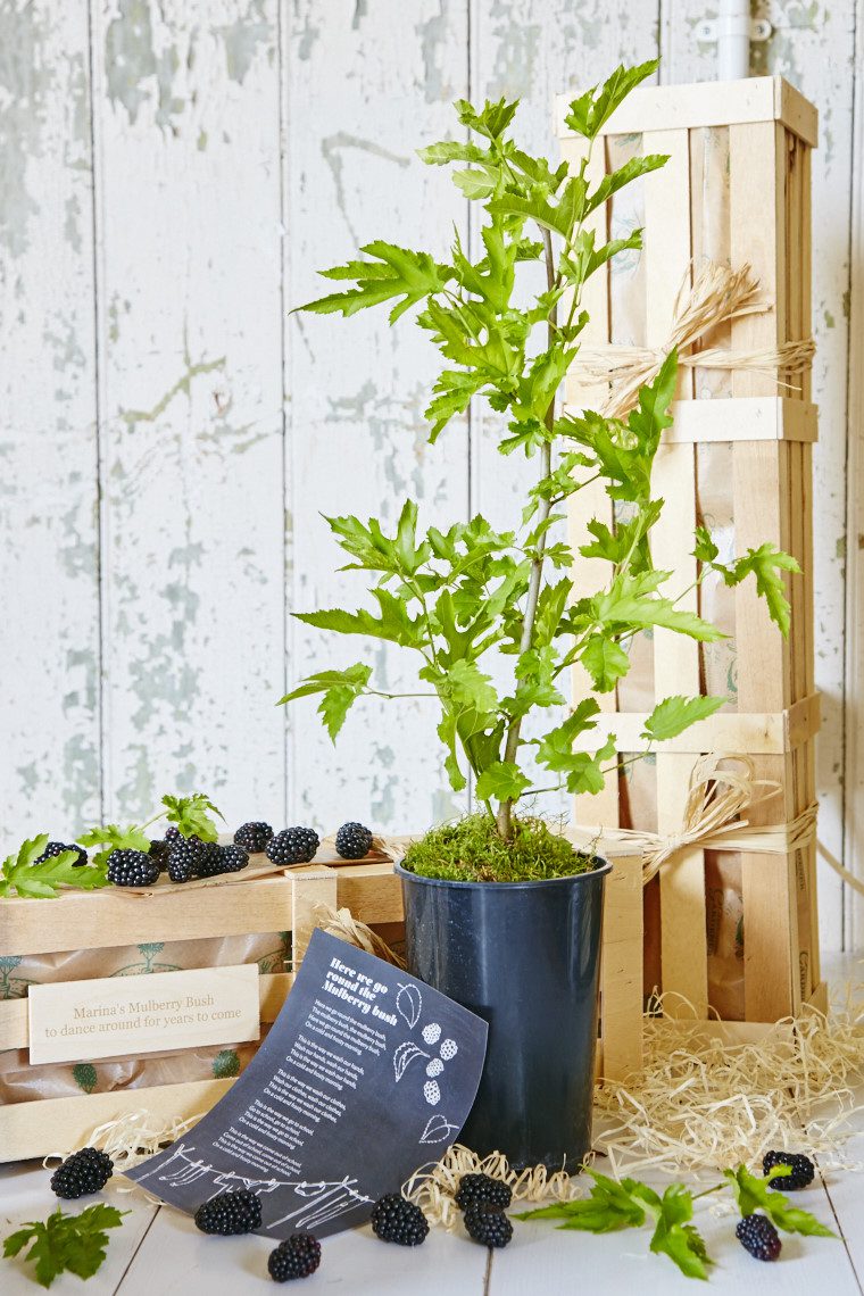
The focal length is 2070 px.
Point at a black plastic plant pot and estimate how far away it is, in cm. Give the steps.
Pixel: (518, 1000)
Edges: (492, 885), (557, 1169)
Size in the image = sqrt((557 - 492)^2 + (1169 - 885)^2) = 291 px
Real size ≈ 16.6 cm
Depth = focal length * real size / size in the image = 2070 * 16.6 / 291 = 118.1 cm
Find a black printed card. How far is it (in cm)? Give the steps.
Pixel: (333, 1099)
Edges: (188, 1211), (453, 1000)
Size in the image = sqrt((453 - 188)^2 + (1211 - 1000)^2) = 339 px
Real size ≈ 19.2 cm
Depth = focal length * real size / size in the image = 2070 * 19.2 / 339 = 117.2 cm
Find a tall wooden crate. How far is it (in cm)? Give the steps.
Pixel: (733, 466)
Edges: (702, 84), (746, 1018)
Size in the image = sqrt((746 - 702)^2 + (1018 - 84)^2) = 935 px
Real size ≈ 61.6 cm
Depth = focal length * real size / size in the image = 2070 * 61.6 / 935 = 136.4 cm
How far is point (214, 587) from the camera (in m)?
1.689
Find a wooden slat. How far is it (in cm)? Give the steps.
Pixel: (684, 575)
Edges: (665, 135), (697, 1010)
Size in the image = sqrt((697 - 665)^2 + (1010 - 135)^2) = 876 px
Real size ≈ 58.0 cm
Depth = focal length * real size / size in the image = 2070 * 58.0 / 876 = 137.1 cm
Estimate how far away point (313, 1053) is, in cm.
121.4
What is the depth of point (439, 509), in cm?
168.1
